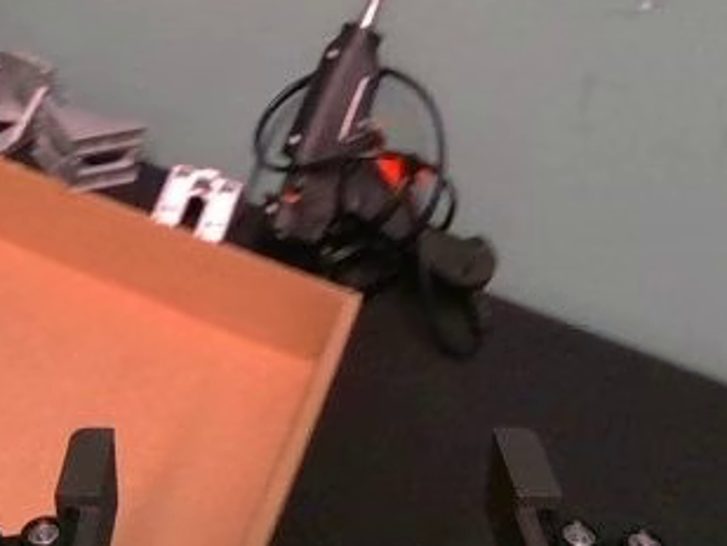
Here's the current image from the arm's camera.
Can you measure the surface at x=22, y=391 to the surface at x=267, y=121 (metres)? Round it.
My estimate is 0.19 m.
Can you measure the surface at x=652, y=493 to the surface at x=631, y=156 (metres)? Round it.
My estimate is 0.14 m.
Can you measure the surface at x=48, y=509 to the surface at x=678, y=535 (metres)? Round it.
My estimate is 0.23 m.
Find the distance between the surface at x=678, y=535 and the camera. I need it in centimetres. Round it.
Looks like 37 cm.
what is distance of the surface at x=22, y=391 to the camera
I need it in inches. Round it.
13 in, roughly.
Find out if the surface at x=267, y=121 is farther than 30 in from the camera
No
